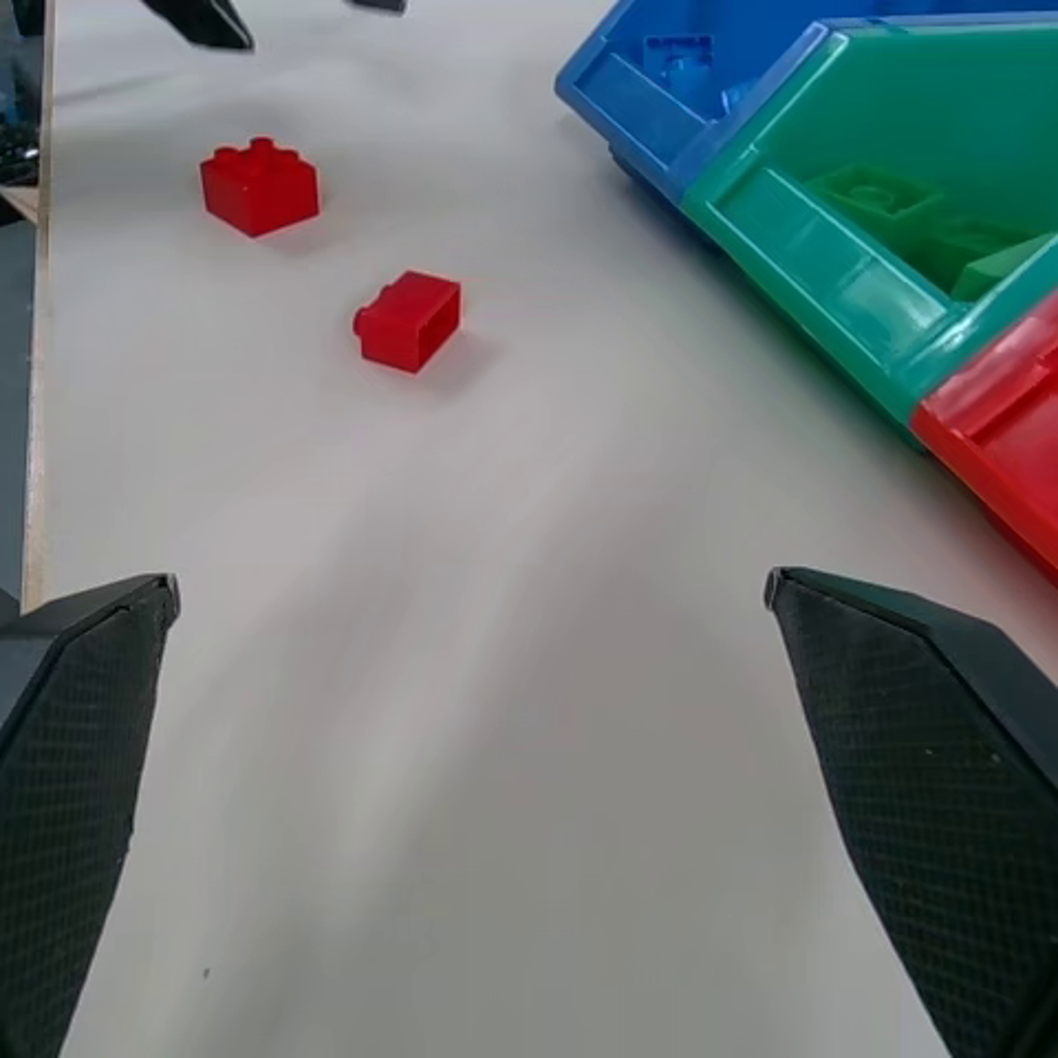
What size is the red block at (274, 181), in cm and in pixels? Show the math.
Physical size ≈ 4.3 cm
Edges: (206, 202), (316, 169)
Apparent size = √((316 − 206)² + (202 − 169)²) = 115 px
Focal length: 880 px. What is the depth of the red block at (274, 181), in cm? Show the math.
Distance from the camera = focal length × physical size ÷ apparent size = 880 × 4.3 ÷ 115 = 32.9 cm
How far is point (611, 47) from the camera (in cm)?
35.1
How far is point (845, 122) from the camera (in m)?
0.271
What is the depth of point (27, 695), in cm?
6.8
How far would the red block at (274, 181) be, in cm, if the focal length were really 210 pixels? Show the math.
Distance from the camera = focal length × physical size ÷ apparent size = 210 × 4.3 ÷ 115 = 7.9 cm
